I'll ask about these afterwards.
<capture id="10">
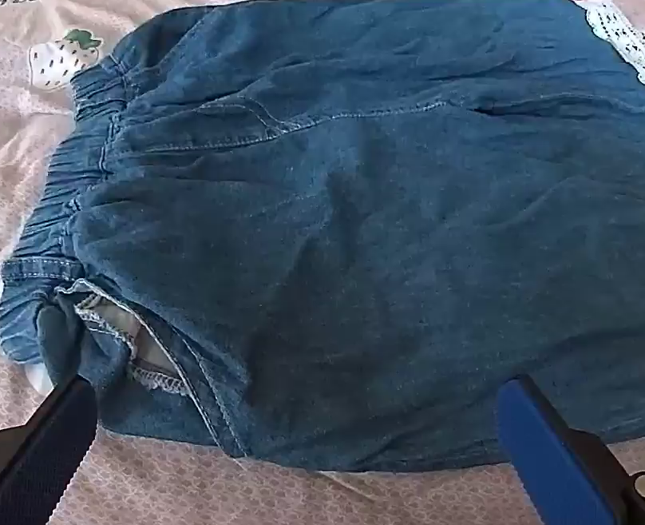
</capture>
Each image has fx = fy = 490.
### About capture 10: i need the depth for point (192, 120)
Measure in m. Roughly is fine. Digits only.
0.25

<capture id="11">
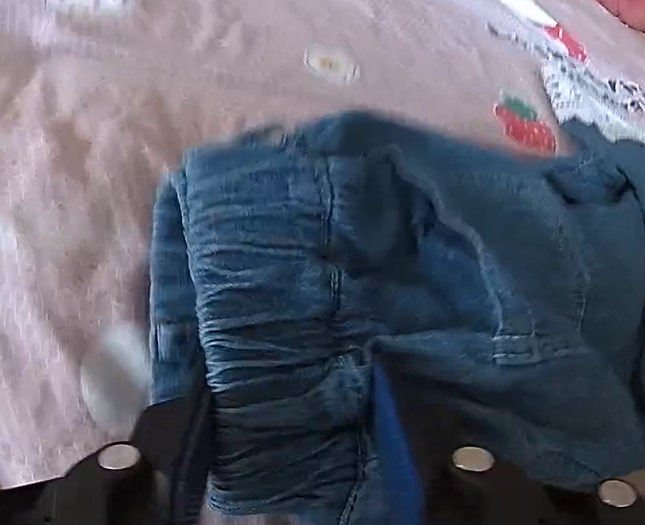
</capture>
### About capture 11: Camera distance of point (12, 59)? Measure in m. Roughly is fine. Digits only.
0.18

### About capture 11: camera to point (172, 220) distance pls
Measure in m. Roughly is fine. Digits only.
0.14

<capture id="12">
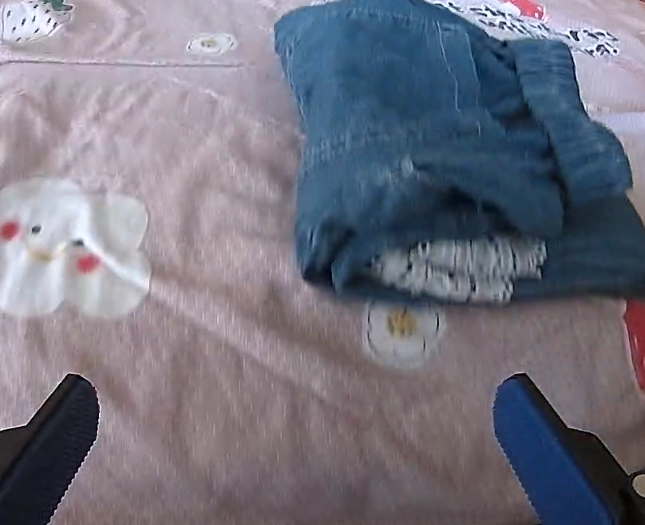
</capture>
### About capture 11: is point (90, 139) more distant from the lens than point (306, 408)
Yes

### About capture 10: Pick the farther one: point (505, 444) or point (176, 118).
point (176, 118)

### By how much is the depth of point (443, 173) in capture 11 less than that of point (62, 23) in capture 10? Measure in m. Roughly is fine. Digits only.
0.17

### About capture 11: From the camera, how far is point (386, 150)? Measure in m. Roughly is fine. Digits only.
0.16

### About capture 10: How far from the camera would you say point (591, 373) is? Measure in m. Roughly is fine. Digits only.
0.19

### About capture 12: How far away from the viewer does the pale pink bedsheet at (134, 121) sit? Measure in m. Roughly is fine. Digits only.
0.24

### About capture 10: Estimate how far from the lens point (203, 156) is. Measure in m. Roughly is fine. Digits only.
0.24

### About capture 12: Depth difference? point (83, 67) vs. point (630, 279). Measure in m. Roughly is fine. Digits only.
0.06

